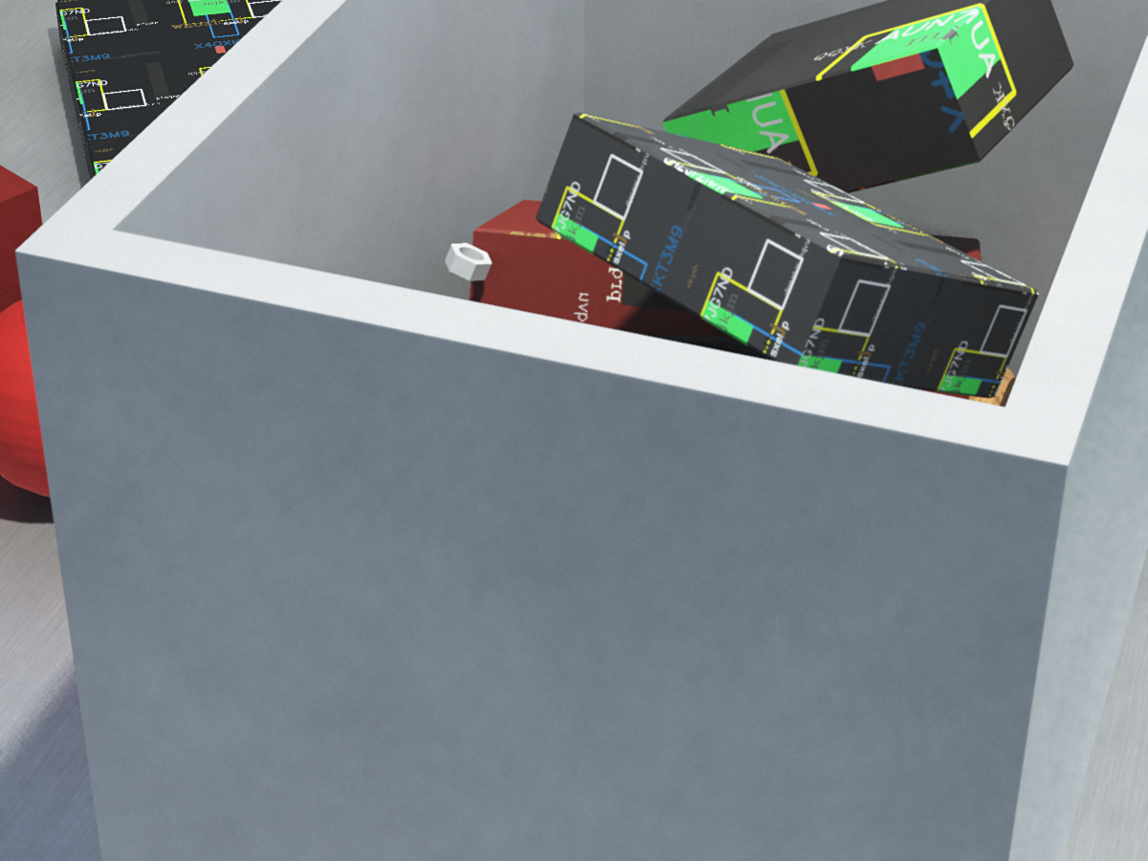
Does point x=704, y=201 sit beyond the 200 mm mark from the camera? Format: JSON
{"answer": true}

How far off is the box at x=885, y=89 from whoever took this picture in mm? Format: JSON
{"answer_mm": 603}

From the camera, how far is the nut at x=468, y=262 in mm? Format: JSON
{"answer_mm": 606}

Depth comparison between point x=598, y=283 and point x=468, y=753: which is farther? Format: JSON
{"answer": "point x=598, y=283"}

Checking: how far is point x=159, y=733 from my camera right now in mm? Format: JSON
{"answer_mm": 527}

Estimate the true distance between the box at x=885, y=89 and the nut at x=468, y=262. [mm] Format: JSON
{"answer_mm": 111}

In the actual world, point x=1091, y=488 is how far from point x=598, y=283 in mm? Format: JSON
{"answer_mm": 174}

